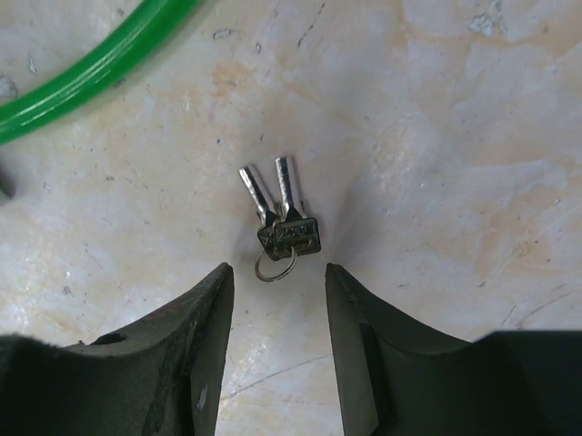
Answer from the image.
Along the camera's viewing axis, the spot at pixel (x=474, y=302) is 157 mm out.
From the lens, the spot at pixel (x=505, y=144) is about 129 mm away.
Taking depth into account, the spot at pixel (x=256, y=172) and the spot at pixel (x=270, y=92) are 30 mm apart.
The spot at pixel (x=177, y=77) and the spot at pixel (x=257, y=258) sit about 77 mm from each other.
